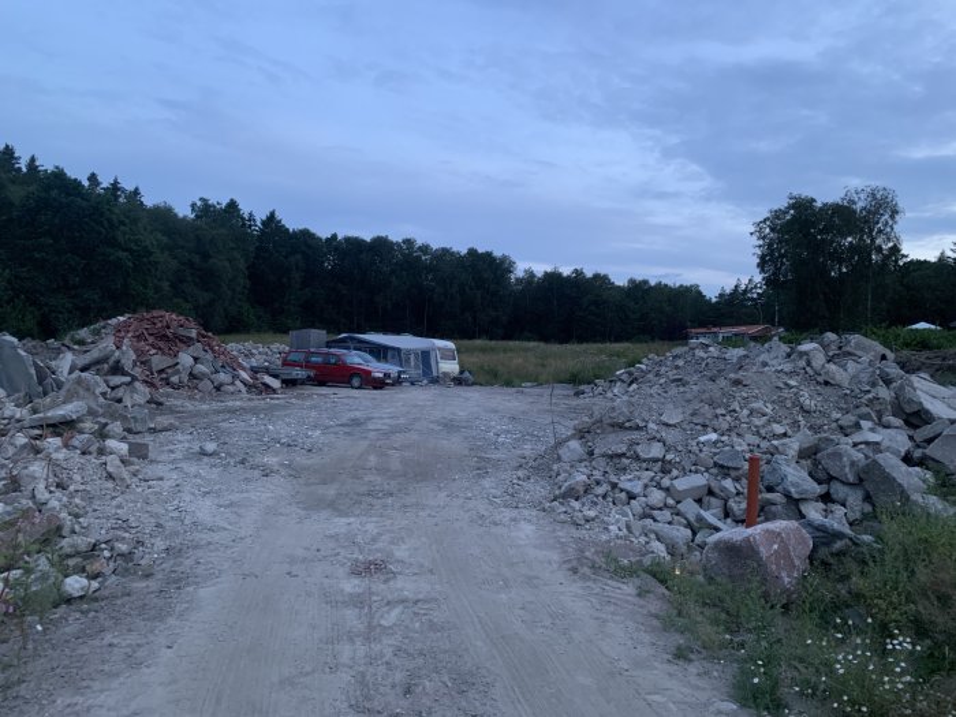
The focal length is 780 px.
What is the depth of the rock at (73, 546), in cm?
763.3
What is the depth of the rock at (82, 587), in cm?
671.5
